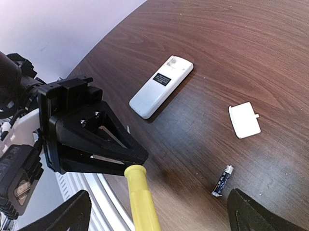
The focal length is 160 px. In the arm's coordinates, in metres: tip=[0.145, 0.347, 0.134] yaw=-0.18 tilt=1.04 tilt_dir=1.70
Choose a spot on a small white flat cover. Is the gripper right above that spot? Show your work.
Small white flat cover: pixel (245, 119)
Going straight down, the gripper lands at: (203, 201)
Gap right in the image ≈ 0.073 m
Gap up in the image ≈ 0.098 m
Image right, in the arm's axes = (cos(yaw), sin(yaw)) = (cos(-0.18), sin(-0.18)) = (0.984, -0.179)
Image up, in the arm's axes = (-sin(yaw), cos(yaw)) = (0.179, 0.984)
Move = gap right × image right + gap up × image up = 0.073 × (0.984, -0.179) + 0.098 × (0.179, 0.984) = (0.089, 0.083) m
New position = tip + move = (0.145, 0.347) + (0.089, 0.083) = (0.234, 0.430) m
Distance to move = √(0.089² + 0.083²) = 0.122 m
Lined up (within 0.02 m)? 0.122 ≥ 0.02, so no
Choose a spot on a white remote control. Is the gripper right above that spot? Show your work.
White remote control: pixel (162, 86)
Going straight down, the gripper lands at: (203, 201)
Gap right in the image ≈ -0.043 m
Gap up in the image ≈ 0.186 m
Image right, in the arm's axes = (cos(yaw), sin(yaw)) = (cos(-0.18), sin(-0.18)) = (0.984, -0.179)
Image up, in the arm's axes = (-sin(yaw), cos(yaw)) = (0.179, 0.984)
Move = gap right × image right + gap up × image up = -0.043 × (0.984, -0.179) + 0.186 × (0.179, 0.984) = (-0.009, 0.191) m
New position = tip + move = (0.145, 0.347) + (-0.009, 0.191) = (0.136, 0.538) m
Distance to move = √((-0.009)² + 0.191²) = 0.191 m
Lined up (within 0.02 m)? 0.191 ≥ 0.02, so no
